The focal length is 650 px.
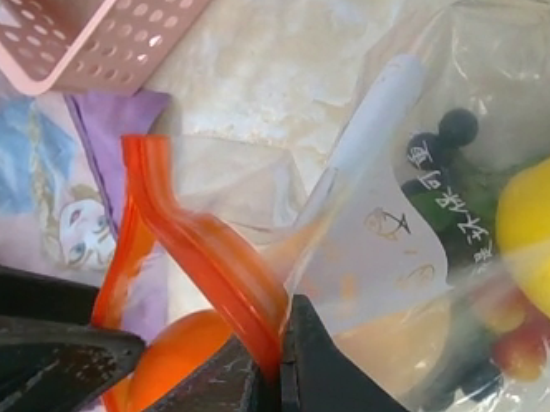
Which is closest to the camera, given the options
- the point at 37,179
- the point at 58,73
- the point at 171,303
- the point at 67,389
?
the point at 67,389

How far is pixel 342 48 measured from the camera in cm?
36.9

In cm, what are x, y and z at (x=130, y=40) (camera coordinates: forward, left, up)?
(37.3, 8.2, 9.4)

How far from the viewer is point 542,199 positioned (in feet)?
0.840

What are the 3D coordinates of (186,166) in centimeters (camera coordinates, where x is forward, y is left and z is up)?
(41.0, 5.5, 2.5)

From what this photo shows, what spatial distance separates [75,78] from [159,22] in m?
0.058

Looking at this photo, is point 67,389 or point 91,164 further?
point 91,164

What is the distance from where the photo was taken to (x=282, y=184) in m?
0.384

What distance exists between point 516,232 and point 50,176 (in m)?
0.314

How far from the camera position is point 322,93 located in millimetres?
374

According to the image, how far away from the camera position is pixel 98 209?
0.435 metres

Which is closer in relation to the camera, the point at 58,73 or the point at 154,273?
the point at 58,73

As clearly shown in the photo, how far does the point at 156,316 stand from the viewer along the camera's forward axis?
42.0 cm

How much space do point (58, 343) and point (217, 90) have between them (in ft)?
0.748

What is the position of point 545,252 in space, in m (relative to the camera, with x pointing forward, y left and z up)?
(0.250, -0.106, -0.018)

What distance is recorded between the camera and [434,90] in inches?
13.07

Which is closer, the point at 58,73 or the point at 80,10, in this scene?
the point at 58,73

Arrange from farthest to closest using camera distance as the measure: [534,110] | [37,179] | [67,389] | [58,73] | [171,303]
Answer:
[37,179] → [171,303] → [58,73] → [534,110] → [67,389]

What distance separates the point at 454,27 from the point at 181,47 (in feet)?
0.567

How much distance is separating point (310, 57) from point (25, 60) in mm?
160

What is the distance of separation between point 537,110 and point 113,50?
0.232 meters

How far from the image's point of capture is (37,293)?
242 mm

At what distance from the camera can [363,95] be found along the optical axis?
358 millimetres
